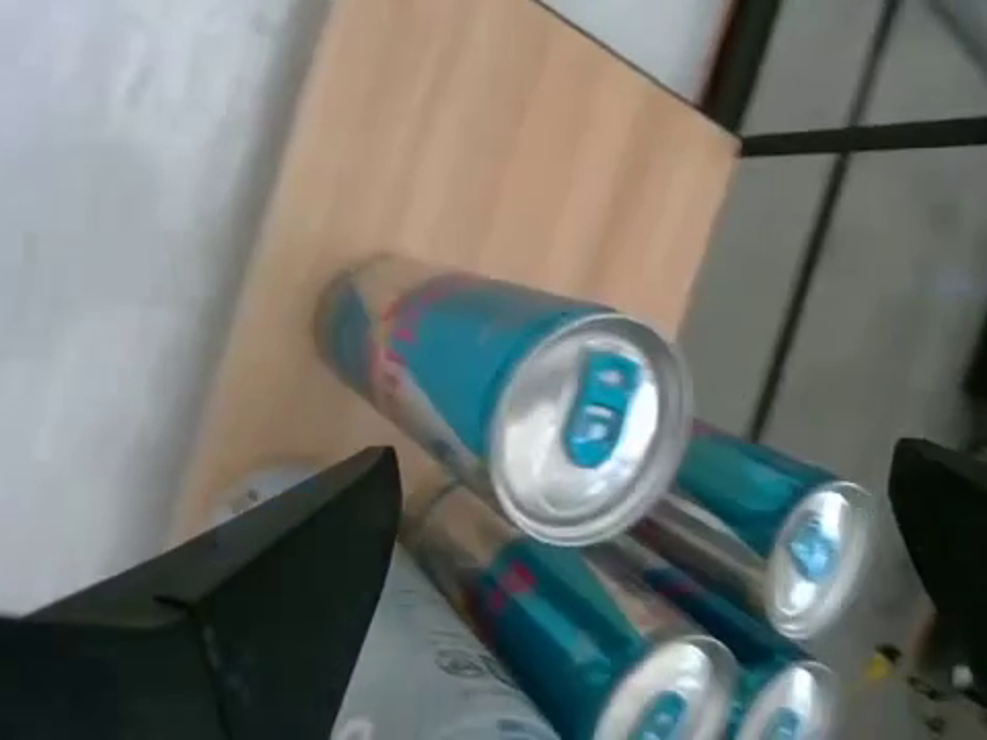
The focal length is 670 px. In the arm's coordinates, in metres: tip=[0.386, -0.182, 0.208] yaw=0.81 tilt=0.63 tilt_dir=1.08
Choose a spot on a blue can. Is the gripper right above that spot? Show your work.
Blue can: at (517, 401)
Going straight down, the gripper lands at: (511, 424)
Gap right in the image ≈ 0.002 m
Gap up in the image ≈ 0.005 m
Image right, in the arm's axes = (cos(yaw), sin(yaw)) = (cos(0.81), sin(0.81)) = (0.689, 0.724)
Image up, in the arm's axes = (-sin(yaw), cos(yaw)) = (-0.724, 0.689)
Move = gap right × image right + gap up × image up = 0.002 × (0.689, 0.724) + 0.005 × (-0.724, 0.689) = (-0.002, 0.005) m
New position = tip + move = (0.386, -0.182) + (-0.002, 0.005) = (0.384, -0.177) m
Distance to move = √((-0.002)² + 0.005²) = 0.005 m
Lined up (within 0.02 m)? 0.005 < 0.02, so yes
